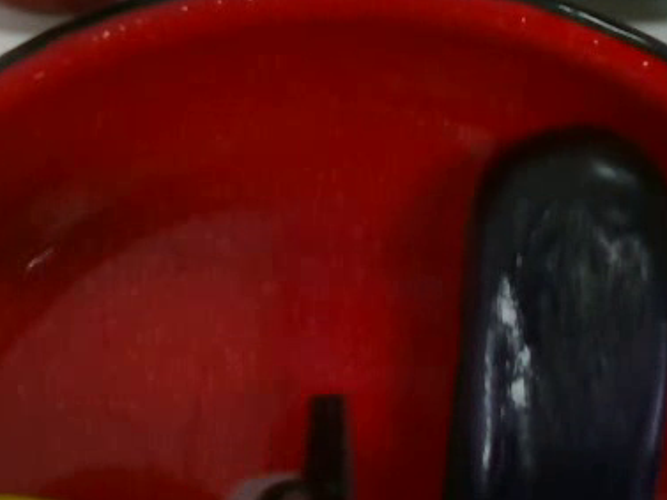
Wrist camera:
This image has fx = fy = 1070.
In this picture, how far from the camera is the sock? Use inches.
This photo doesn't show any sock.
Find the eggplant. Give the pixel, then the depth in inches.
(568, 364), 7 inches
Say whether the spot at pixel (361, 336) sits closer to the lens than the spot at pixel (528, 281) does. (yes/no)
no
